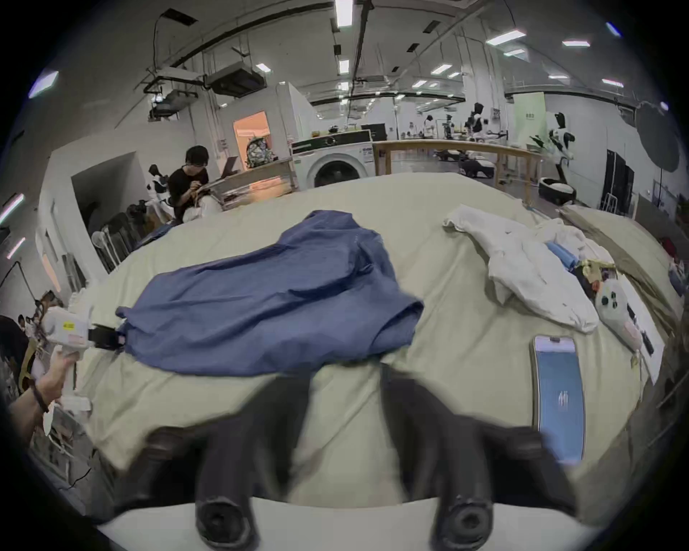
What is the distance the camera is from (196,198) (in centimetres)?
148.0

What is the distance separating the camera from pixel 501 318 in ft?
0.679

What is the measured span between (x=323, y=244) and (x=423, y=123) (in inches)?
323.60

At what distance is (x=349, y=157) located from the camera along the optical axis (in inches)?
52.83

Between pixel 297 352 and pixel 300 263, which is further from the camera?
pixel 300 263

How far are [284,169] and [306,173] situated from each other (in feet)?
0.803

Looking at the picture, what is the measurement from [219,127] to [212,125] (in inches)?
14.53

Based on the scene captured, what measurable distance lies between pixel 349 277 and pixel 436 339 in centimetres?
15.1

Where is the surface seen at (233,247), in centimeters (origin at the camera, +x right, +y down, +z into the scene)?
(-31.3, -8.0, 52.0)

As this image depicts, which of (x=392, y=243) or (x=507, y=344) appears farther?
(x=392, y=243)

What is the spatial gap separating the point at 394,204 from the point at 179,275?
2.127 feet

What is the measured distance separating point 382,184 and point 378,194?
0.160m

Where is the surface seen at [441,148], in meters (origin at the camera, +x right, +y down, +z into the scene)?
(0.757, -0.988, 1.278)

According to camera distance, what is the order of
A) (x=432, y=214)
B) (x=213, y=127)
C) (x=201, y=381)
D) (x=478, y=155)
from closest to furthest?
(x=201, y=381)
(x=432, y=214)
(x=478, y=155)
(x=213, y=127)

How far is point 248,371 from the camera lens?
21.5cm

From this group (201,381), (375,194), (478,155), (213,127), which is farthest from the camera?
(213,127)

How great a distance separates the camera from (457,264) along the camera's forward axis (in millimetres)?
304

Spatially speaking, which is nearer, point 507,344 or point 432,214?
point 507,344

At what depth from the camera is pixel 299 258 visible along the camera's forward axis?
0.393m

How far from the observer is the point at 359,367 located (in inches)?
8.15

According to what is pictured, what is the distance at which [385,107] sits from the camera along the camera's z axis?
5.714 metres

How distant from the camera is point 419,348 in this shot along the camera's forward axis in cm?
20.8

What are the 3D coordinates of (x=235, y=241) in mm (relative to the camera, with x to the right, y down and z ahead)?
(-322, -99, 546)
